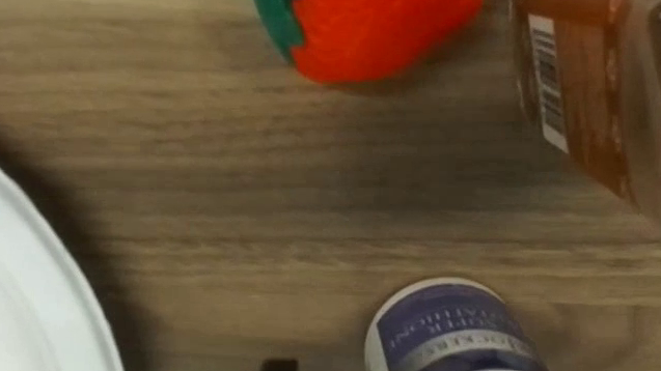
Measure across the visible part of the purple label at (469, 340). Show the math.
Physical span ≈ 3.6 cm
Opposite edges: (384, 355), (522, 331)
Span in the image = sqrt((522 - 384)^2 + (355 - 331)^2) = 140 px
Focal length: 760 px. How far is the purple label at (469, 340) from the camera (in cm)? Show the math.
Depth = focal length * physical span / span in the image = 760 * 3.6 / 140 = 19.5 cm
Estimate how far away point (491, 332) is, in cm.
19.0
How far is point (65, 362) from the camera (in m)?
0.199
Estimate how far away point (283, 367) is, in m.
0.149
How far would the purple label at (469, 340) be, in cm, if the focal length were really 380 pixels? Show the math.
Depth = focal length * physical span / span in the image = 380 * 3.6 / 140 = 9.8 cm
